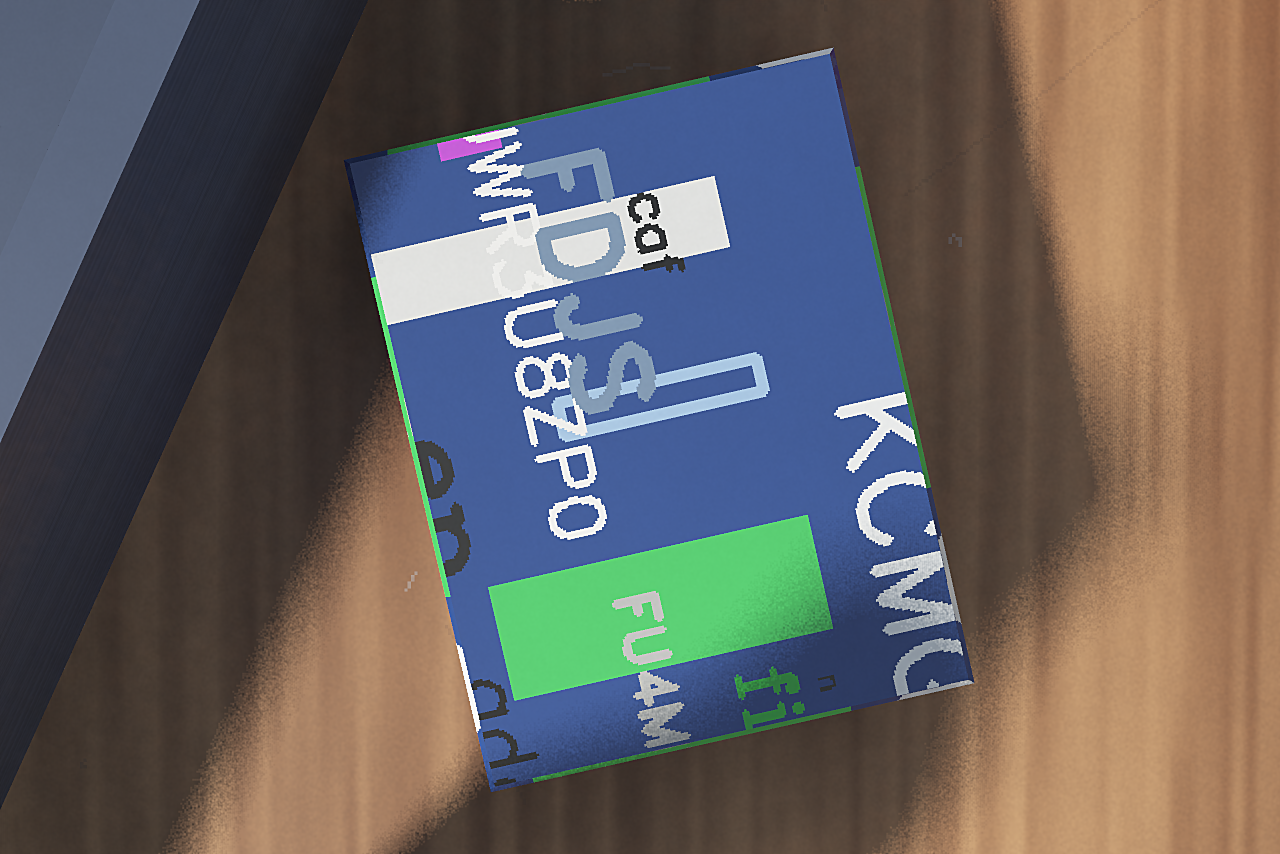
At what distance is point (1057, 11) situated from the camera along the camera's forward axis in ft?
0.880

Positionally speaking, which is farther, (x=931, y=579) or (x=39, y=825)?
(x=39, y=825)

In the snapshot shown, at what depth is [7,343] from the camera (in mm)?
195

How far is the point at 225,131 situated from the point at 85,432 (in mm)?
42

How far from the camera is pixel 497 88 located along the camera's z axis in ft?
0.882

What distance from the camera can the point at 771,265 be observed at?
0.796 ft

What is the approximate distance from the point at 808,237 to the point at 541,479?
4.9cm

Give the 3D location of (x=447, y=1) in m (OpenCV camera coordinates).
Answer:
(-0.029, -0.064, 0.268)

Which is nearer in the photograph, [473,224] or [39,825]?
[473,224]

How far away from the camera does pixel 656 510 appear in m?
0.244

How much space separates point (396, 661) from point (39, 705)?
5.3cm

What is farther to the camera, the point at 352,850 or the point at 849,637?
the point at 352,850

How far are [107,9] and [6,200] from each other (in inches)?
1.26

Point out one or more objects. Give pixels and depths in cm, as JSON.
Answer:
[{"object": "box", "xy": [660, 419], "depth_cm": 24.3}]

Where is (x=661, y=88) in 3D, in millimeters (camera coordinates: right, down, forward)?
(3, -46, 242)

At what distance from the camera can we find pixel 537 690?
0.245 metres

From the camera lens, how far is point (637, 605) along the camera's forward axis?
0.244 metres

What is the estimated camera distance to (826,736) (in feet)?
0.894
